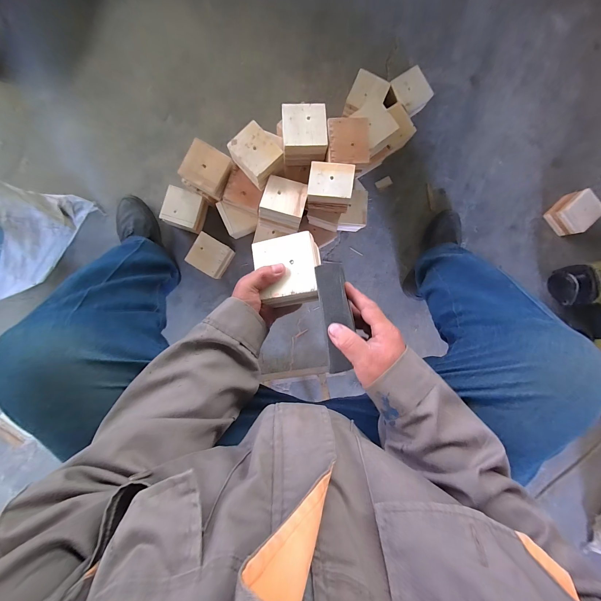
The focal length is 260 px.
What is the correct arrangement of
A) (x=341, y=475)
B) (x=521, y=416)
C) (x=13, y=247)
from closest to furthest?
(x=341, y=475) → (x=521, y=416) → (x=13, y=247)

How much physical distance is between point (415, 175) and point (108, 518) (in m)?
0.938

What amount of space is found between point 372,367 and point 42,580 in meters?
0.303

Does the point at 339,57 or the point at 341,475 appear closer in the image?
the point at 341,475

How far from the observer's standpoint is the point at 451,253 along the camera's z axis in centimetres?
67.4

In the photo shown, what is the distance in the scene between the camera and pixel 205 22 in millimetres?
775

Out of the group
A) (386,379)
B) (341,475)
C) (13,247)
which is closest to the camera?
(341,475)

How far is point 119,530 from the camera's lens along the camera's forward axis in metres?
0.179

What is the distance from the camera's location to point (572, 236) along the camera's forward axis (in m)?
0.817

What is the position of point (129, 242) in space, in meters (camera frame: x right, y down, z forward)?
(-0.421, -0.143, 0.646)

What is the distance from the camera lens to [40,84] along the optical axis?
0.804 m

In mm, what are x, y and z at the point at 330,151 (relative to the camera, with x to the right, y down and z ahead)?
(65, -318, 562)

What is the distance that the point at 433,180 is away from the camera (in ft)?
2.729

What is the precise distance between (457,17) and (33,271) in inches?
55.26

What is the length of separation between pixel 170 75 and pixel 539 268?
1.286 metres

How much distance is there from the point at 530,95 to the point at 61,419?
4.381 ft

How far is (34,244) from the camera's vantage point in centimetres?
67.9

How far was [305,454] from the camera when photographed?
0.803 feet

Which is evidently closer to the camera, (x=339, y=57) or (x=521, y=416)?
(x=521, y=416)

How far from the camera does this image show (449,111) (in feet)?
2.634

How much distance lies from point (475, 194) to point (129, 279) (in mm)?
970

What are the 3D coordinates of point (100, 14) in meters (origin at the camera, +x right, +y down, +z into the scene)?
(-0.646, -0.922, 0.847)
